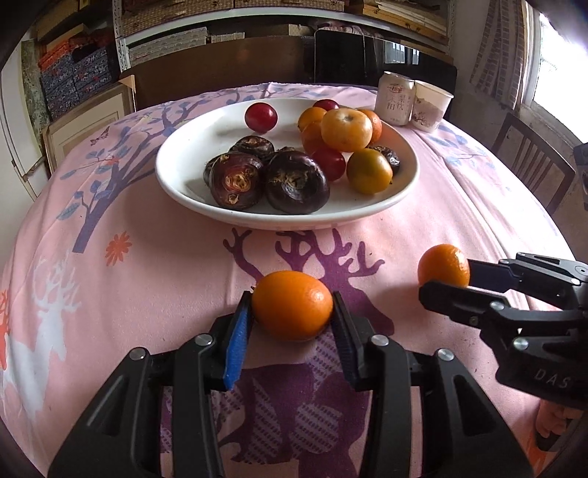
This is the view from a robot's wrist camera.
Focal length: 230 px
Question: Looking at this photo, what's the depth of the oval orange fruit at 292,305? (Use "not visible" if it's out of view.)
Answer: 9.8 cm.

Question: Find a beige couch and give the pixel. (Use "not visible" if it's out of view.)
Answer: not visible

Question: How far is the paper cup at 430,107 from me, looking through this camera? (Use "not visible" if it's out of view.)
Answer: 27.4 cm.

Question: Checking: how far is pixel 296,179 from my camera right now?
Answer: 14.6 cm.

